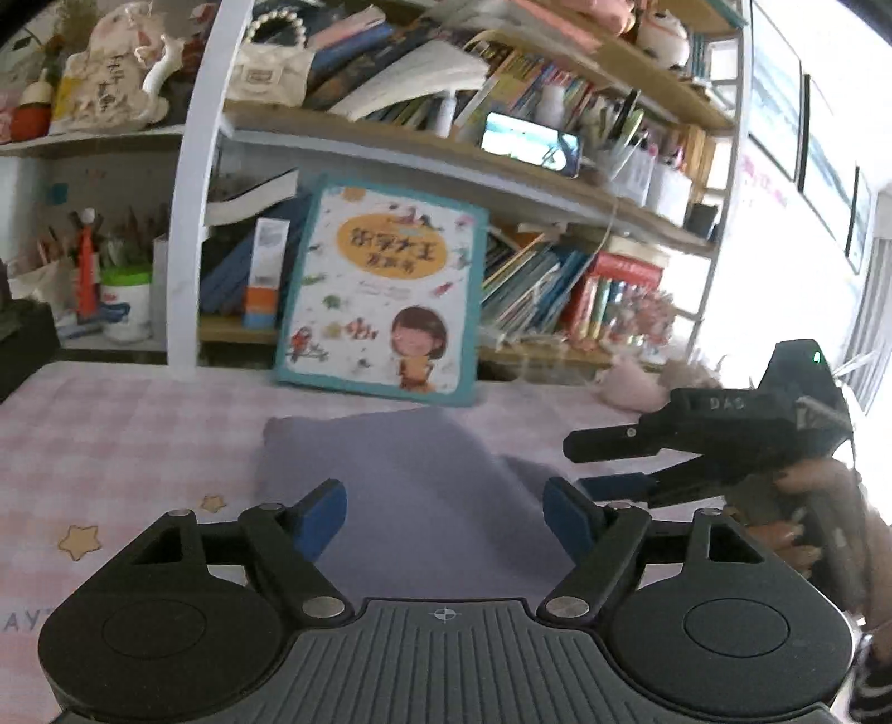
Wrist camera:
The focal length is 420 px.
- What distance is there between the pink checked tablecloth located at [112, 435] and the bookshelf located at [502, 167] in inches? Roughly is fine. Return JSON.
- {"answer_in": 22}
- Please report the distance between the lens and the picture book. Use inches. Roughly is fine. Return JSON.
- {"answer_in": 19}
- Determine the physical width of the picture book. Use inches. Roughly is fine. Return JSON.
- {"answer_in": 9}
- What distance is there between the picture book located at [385, 290] and the pink plush toy located at [636, 385] in inches? Roughly is fine. Return JSON.
- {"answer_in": 16}
- I'd like the distance from the camera to the bookshelf. Use inches. Roughly is fine. Return JSON.
- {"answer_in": 21}
- Report the depth value at the pink checked tablecloth. Use inches. Roughly is fine. Return JSON.
- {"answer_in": 11}
